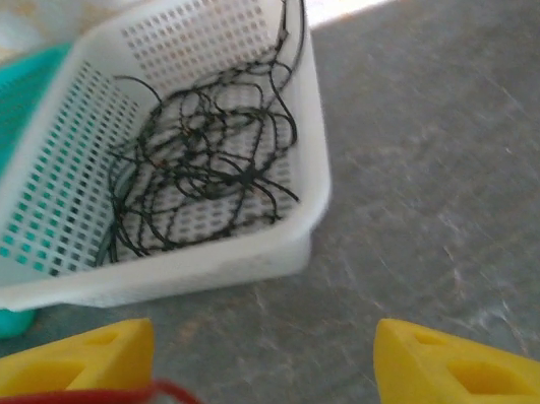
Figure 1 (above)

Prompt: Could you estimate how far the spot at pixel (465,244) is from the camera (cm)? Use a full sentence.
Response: Measured from the camera, the spot at pixel (465,244) is 26.9 cm away.

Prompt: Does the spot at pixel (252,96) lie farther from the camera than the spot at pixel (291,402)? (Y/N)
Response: Y

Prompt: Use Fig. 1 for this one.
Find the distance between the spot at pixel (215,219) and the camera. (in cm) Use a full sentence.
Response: The distance from the camera to the spot at pixel (215,219) is 34.8 cm.

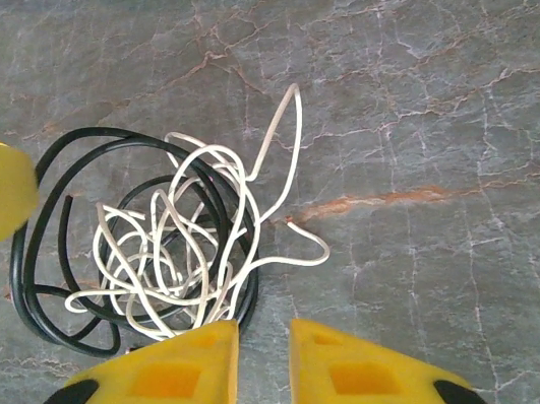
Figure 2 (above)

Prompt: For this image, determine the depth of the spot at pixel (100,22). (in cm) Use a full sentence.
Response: From where the picture was taken, the spot at pixel (100,22) is about 25.3 cm away.

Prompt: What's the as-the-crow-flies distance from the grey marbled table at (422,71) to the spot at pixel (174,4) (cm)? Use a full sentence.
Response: The Euclidean distance from the grey marbled table at (422,71) to the spot at pixel (174,4) measures 15.0 cm.

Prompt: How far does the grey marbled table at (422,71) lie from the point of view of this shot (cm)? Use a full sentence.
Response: The camera sees the grey marbled table at (422,71) at a depth of 15.3 cm.

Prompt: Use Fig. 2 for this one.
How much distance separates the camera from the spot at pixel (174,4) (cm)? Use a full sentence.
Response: Looking through the camera, the spot at pixel (174,4) is about 22.5 cm away.

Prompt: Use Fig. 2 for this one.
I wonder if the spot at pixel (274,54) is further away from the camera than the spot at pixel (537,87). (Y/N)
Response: Y

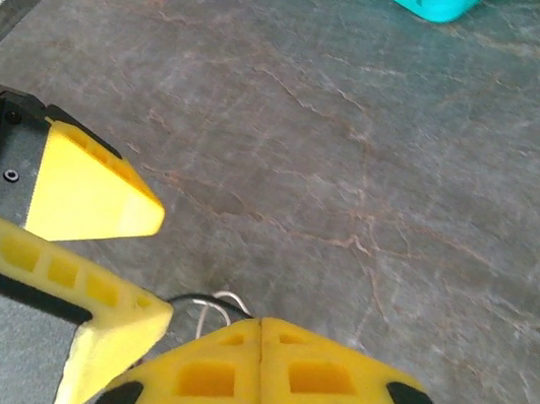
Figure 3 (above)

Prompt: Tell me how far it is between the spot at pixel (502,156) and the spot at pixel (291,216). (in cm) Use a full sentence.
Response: The actual distance between the spot at pixel (502,156) and the spot at pixel (291,216) is close to 12.3 cm.

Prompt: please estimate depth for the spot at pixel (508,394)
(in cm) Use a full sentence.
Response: Relative to the camera, the spot at pixel (508,394) sits at a depth of 18.1 cm.

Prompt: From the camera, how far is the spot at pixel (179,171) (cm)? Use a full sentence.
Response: The range from the camera to the spot at pixel (179,171) is 26.3 cm.

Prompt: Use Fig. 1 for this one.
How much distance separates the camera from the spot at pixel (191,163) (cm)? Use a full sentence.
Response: The distance from the camera to the spot at pixel (191,163) is 39.4 cm.

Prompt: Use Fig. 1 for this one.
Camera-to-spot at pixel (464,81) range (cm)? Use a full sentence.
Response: The distance from the camera to the spot at pixel (464,81) comes out to 35.0 cm.

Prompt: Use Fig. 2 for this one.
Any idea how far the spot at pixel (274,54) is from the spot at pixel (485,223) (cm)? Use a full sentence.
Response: Measured point to point, the spot at pixel (274,54) and the spot at pixel (485,223) are 11.6 cm apart.

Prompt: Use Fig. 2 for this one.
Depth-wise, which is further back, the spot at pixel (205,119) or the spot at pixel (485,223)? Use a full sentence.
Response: Measured from the camera, the farther of the spot at pixel (205,119) and the spot at pixel (485,223) is the spot at pixel (205,119).

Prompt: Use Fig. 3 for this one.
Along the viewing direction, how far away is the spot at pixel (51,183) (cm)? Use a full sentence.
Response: Seen from the camera, the spot at pixel (51,183) lies at a depth of 16.8 cm.

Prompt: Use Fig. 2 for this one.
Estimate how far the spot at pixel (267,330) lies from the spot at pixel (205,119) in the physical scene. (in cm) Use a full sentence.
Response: The Euclidean distance from the spot at pixel (205,119) to the spot at pixel (267,330) measures 10.3 cm.

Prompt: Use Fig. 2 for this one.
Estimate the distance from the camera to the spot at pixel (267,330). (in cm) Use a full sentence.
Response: The distance from the camera to the spot at pixel (267,330) comes out to 15.7 cm.

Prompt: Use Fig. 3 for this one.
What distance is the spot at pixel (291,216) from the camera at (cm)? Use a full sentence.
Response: The distance from the camera to the spot at pixel (291,216) comes out to 23.5 cm.

